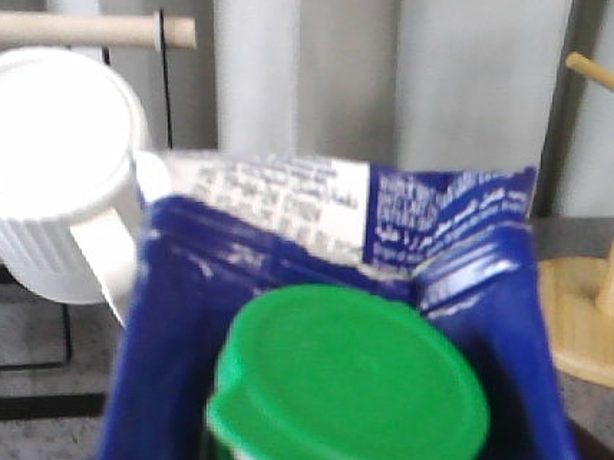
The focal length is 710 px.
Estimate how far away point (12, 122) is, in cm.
26.6
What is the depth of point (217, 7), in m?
0.47
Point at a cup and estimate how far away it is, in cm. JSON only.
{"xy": [38, 126], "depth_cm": 26.8}
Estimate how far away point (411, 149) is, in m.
0.54
